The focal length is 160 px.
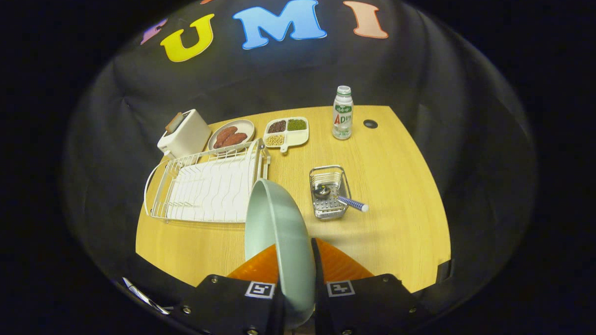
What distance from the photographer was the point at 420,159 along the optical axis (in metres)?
0.404

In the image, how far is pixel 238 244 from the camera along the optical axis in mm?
331

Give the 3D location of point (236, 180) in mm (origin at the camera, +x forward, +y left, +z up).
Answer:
(452, 182, -40)

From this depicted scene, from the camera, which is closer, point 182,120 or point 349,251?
point 349,251

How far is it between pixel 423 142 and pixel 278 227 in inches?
36.92

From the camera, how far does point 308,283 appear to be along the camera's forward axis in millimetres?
69

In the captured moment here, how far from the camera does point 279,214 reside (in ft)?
0.346

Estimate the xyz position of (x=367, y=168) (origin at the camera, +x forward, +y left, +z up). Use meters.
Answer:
(0.416, -0.189, -0.002)

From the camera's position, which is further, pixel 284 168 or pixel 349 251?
pixel 284 168

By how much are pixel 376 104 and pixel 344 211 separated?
0.682m

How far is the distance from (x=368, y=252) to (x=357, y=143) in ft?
1.179

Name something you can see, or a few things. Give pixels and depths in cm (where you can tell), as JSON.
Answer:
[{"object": "small metal basket", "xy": [327, 193], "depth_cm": 36.3}, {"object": "white wire dish rack", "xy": [204, 185]}, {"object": "white toaster", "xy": [185, 134], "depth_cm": 46.4}, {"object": "pale green plate", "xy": [278, 240], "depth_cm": 8.8}, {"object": "small white bottle", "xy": [342, 113], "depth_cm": 40.3}, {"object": "wooden table", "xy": [402, 230], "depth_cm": 29.2}]

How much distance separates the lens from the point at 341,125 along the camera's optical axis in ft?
1.453

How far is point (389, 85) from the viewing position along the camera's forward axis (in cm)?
59.4

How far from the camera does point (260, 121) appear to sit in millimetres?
637

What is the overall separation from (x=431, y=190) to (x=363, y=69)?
0.614m

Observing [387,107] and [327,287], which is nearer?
[327,287]

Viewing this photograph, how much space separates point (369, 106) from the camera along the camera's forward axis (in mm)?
614
